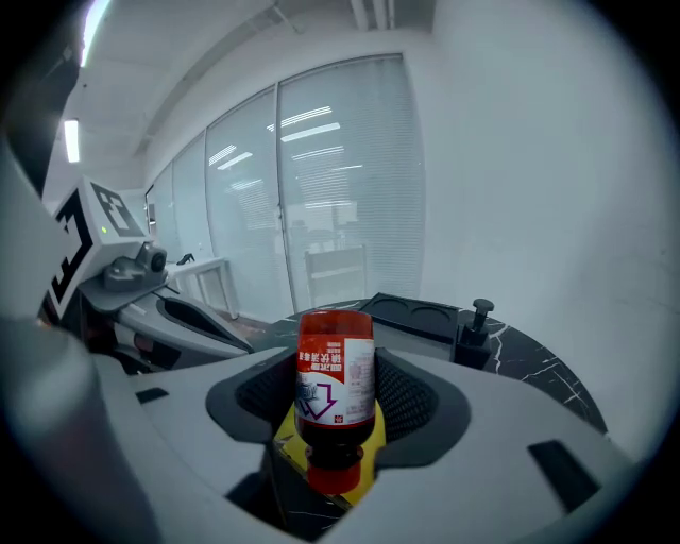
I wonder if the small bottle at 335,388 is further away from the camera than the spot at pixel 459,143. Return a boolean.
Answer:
false
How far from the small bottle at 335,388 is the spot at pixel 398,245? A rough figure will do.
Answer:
113 cm
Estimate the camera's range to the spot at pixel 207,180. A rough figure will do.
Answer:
It's roughly 141 cm from the lens.
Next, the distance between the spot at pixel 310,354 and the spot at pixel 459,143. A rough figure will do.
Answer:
I get 134 cm.
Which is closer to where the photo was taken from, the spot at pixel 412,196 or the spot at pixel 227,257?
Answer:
Closer: the spot at pixel 412,196
